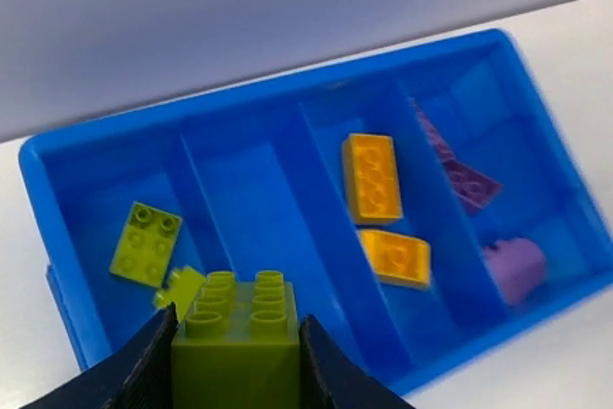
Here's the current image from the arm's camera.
Input: To carry the green brick at x=145, y=248 over to the yellow brick at x=368, y=153, should the arm head toward the left side of the frame?
Output: no
Input: Were the wrist camera rolled upside down about its lens axis, would the green brick at x=145, y=248 show up to the right or left of the yellow brick at x=368, y=153?
Output: right
